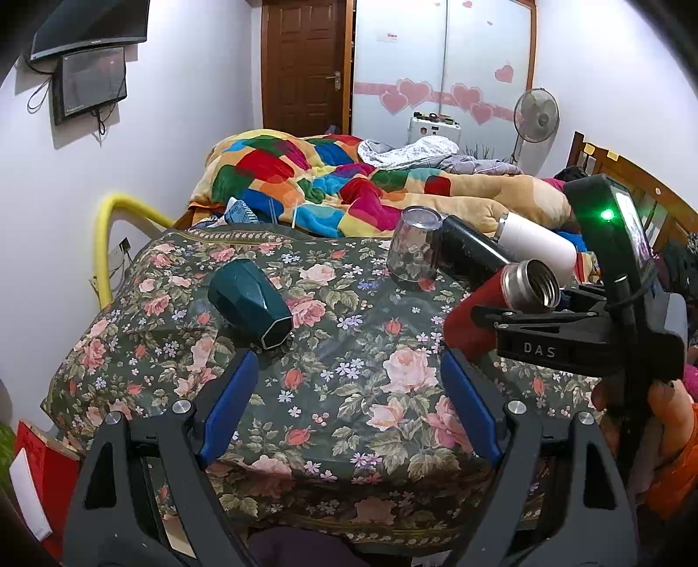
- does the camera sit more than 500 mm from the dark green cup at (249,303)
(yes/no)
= No.
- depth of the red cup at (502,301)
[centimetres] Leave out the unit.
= 18.5
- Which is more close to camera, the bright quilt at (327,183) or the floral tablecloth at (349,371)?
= floral tablecloth
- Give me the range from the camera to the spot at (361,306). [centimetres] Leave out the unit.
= 32.9
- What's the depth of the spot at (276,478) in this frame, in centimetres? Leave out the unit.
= 18.9
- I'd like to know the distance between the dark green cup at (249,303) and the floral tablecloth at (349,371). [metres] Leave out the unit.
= 0.123
